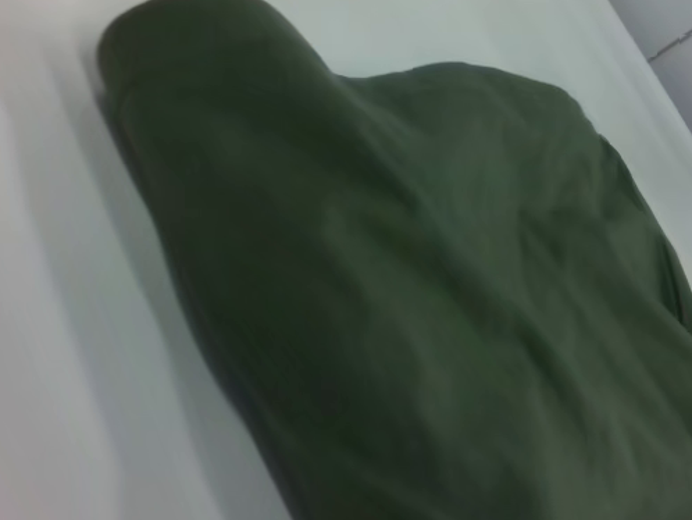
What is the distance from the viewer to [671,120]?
0.77 metres

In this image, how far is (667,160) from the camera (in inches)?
27.33

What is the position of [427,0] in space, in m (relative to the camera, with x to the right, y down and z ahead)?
(0.044, -0.142, 0.472)

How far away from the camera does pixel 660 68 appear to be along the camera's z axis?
0.86m

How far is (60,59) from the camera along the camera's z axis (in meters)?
0.28

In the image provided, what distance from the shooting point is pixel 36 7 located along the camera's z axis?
28.6 centimetres

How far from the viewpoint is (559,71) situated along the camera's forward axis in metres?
0.59

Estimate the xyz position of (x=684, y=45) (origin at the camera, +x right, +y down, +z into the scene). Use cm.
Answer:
(32.6, -20.7, 84.5)

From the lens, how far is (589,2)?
30.34 inches

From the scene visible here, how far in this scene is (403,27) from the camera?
17.03 inches

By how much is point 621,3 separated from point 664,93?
0.12m

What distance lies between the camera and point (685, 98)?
0.85 m

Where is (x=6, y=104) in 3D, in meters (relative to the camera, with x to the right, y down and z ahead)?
(-0.104, -0.047, 0.259)
